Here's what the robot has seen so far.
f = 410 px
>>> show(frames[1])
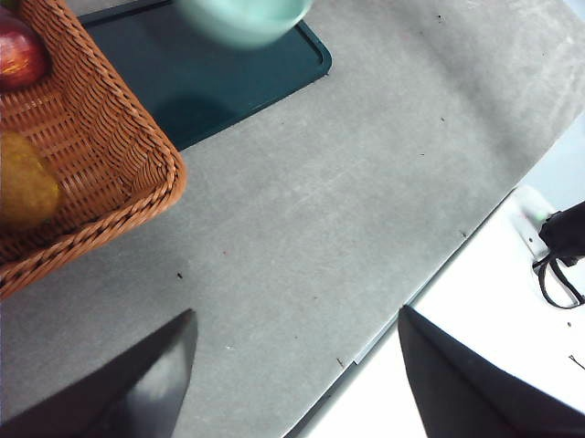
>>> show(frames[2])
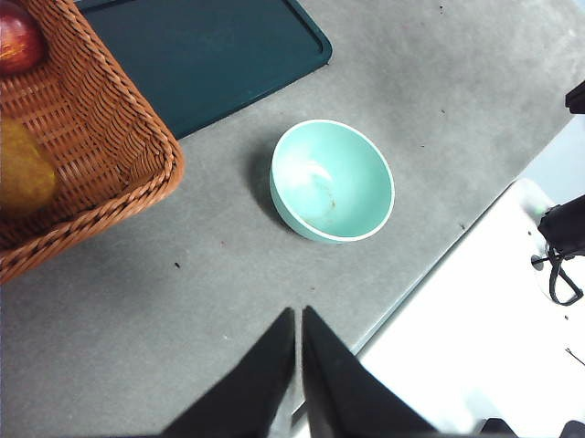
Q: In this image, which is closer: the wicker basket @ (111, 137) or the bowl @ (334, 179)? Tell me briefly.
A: The wicker basket, by the look of it.
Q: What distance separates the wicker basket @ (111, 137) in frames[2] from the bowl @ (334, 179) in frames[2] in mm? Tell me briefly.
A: Just about 212 mm.
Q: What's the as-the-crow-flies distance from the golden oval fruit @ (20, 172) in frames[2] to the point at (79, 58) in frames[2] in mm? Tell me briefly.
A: Estimated: 112 mm.
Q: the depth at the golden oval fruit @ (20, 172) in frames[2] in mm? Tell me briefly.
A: Close to 268 mm.
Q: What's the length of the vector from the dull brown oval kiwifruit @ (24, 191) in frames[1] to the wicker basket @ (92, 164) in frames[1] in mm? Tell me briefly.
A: They're about 80 mm apart.
